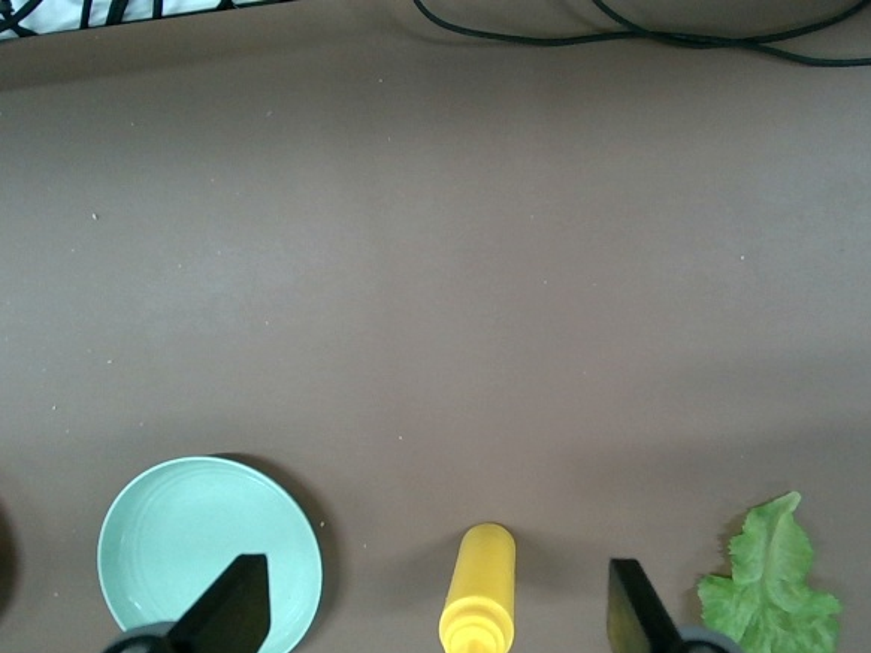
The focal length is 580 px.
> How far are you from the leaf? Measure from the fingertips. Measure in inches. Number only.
16.7
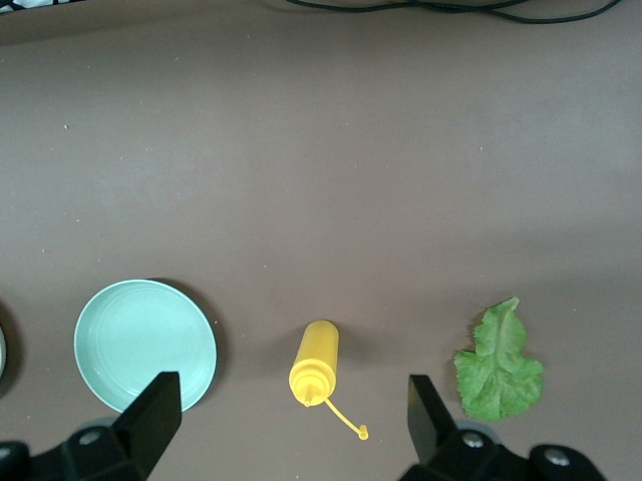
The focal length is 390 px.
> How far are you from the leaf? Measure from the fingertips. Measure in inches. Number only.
17.5
